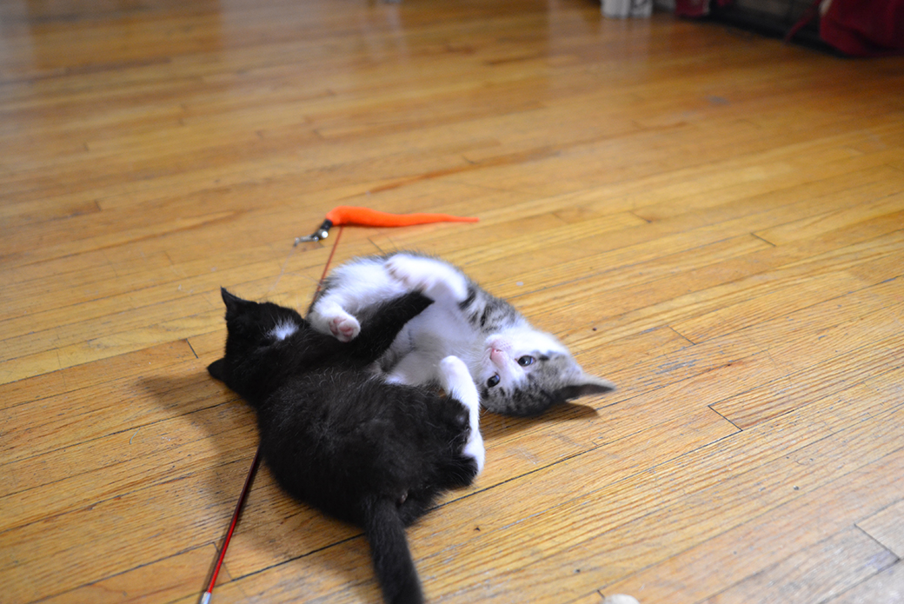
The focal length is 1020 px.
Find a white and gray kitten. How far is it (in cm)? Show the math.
Location: (454, 330)
Opposite edges: (329, 278), (611, 389)
Size in pixels = sqrt((611 - 329)^2 + (389 - 278)^2) = 303 px
Actual size: about 25.0 cm
Depth = focal length * actual size / size in pixels = 1020 * 25.0 / 303 = 84.2 cm
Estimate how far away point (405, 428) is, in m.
0.713
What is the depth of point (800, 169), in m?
1.189
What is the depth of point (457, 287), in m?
0.843
